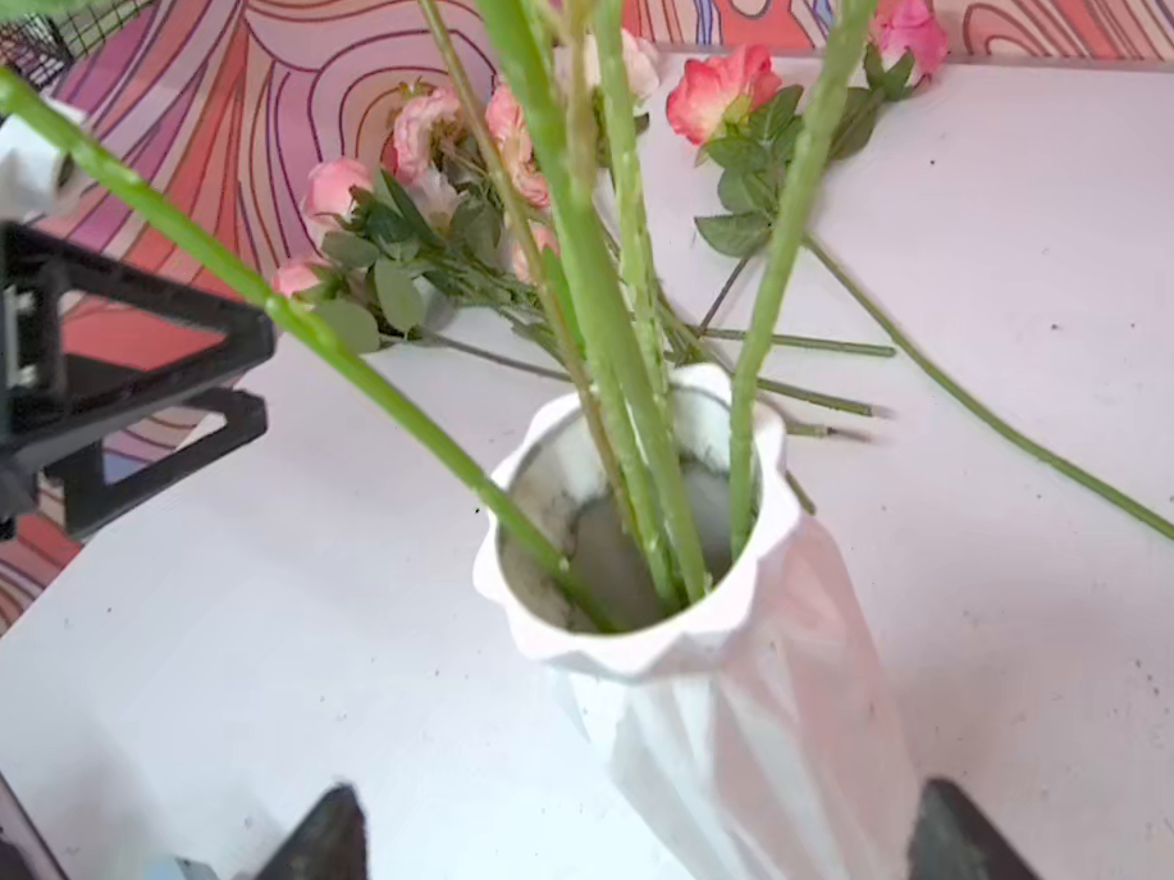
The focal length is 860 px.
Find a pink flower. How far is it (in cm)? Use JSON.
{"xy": [729, 89], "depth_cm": 62.6}
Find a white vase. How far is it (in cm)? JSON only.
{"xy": [729, 707], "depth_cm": 17.8}
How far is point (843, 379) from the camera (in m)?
0.485
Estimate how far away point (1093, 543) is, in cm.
38.0
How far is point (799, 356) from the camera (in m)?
0.507
